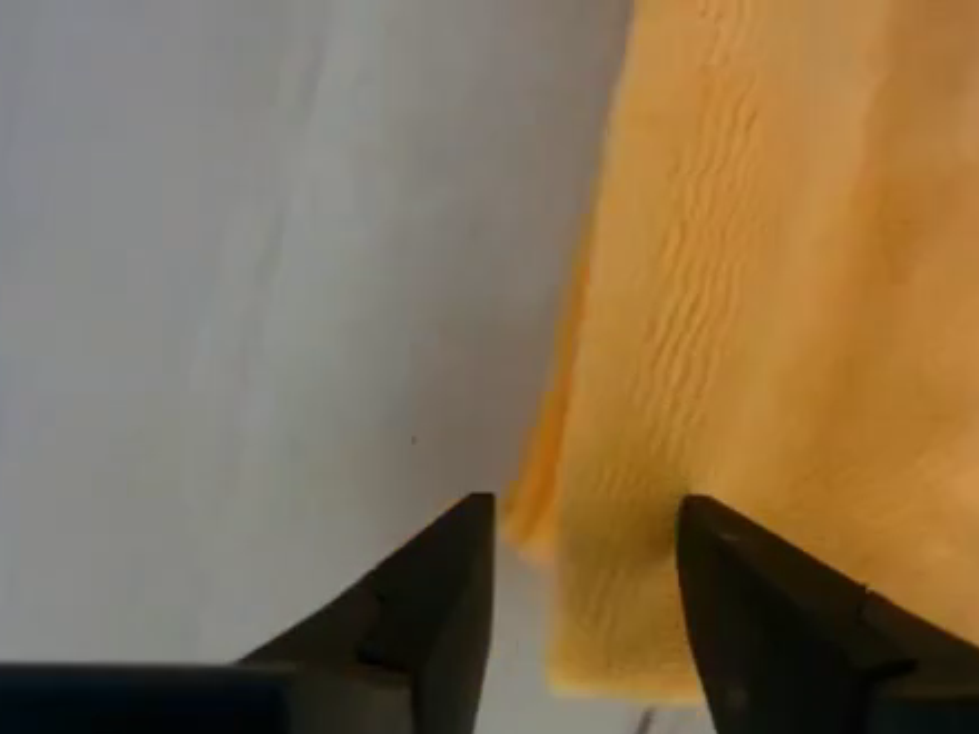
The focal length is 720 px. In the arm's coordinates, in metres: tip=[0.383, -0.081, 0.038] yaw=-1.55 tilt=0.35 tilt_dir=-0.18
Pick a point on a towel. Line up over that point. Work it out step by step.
Towel: at (862, 143)
Where the gripper would land: (580, 519)
Error right in the image: about 0.055 m
Error up in the image: about 0.068 m
Image right, in the arm's axes = (cos(yaw), sin(yaw)) = (cos(-1.55), sin(-1.55)) = (0.021, -1.000)
Image up, in the arm's axes = (-sin(yaw), cos(yaw)) = (1.000, 0.021)
Move = error right * image right + error up * image up = 0.055 * (0.021, -1.000) + 0.068 * (1.000, 0.021) = (0.069, -0.054) m
Target = tip + move = (0.383, -0.081) + (0.069, -0.054) = (0.452, -0.135) m
Length of the move = sqrt(0.069^2 + (-0.054)^2) = 0.088 m
Lined up to begin with (within 0.02 m)? 0.088 >= 0.02, so no
